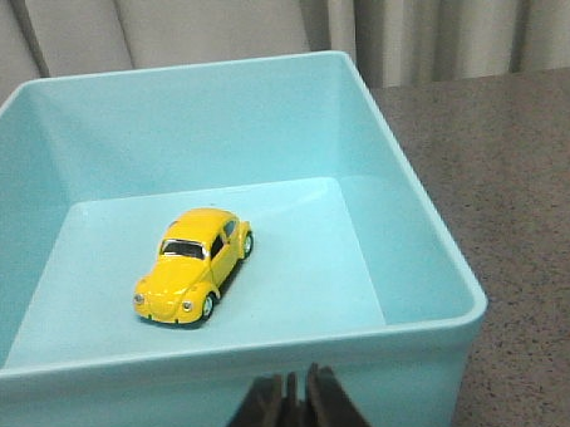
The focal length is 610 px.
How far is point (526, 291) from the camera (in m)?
0.375
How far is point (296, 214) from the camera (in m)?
0.465
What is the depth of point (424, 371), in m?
0.217
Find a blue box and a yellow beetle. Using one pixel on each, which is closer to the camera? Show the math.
Blue box: at (49, 411), depth ≈ 21.2 cm
Yellow beetle: at (206, 241), depth ≈ 37.1 cm
Depths: 21.2 < 37.1
Closer to the camera: blue box
